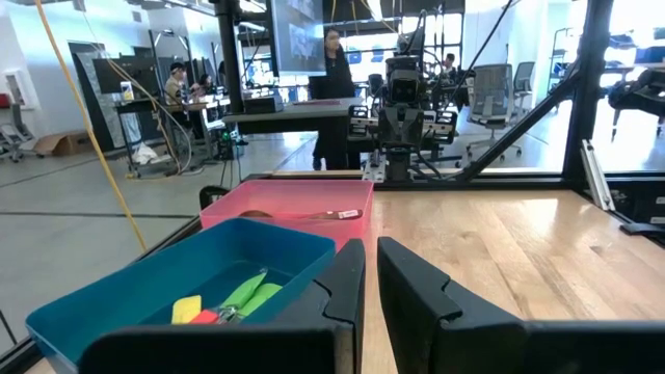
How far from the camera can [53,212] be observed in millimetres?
3197

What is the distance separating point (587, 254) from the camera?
461 millimetres

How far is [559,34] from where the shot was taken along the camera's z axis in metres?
4.283

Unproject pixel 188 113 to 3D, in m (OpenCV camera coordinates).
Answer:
(-2.005, -1.052, 4.581)

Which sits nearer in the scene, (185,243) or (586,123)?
(185,243)

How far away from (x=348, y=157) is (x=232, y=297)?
0.807 meters

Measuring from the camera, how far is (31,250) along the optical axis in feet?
8.062

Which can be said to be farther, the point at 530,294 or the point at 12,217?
the point at 12,217

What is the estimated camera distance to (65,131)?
530.8 cm

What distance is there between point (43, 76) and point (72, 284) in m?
4.677

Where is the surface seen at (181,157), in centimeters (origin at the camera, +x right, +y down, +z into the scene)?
(-214.0, -46.3, 466.1)

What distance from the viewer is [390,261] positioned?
3.44 inches

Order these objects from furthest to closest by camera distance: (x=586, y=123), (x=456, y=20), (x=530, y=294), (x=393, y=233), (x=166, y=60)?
(x=166, y=60)
(x=456, y=20)
(x=586, y=123)
(x=393, y=233)
(x=530, y=294)

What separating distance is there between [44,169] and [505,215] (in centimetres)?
613.2

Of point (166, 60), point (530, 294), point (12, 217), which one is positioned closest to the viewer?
point (530, 294)

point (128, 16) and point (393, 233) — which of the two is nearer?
point (393, 233)

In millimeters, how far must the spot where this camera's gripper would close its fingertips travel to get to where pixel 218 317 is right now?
297

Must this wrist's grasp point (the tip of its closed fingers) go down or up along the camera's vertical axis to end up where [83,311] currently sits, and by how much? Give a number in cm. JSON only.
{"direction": "down", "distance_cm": 10.2}

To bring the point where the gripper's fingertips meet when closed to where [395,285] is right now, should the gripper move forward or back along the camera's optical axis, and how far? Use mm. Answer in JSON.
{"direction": "back", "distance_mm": 26}

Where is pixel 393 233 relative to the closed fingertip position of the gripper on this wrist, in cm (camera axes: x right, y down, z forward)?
(8.6, 5.1, 44.9)

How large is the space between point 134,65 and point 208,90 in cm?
95.3

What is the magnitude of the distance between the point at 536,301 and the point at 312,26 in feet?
4.357

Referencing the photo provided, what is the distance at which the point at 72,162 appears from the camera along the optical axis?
5103 millimetres

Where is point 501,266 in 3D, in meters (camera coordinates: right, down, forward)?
(0.220, 0.100, 0.443)

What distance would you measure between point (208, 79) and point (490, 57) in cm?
406.9

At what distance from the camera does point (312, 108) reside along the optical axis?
46.62 inches

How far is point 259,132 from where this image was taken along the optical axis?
115.6 cm
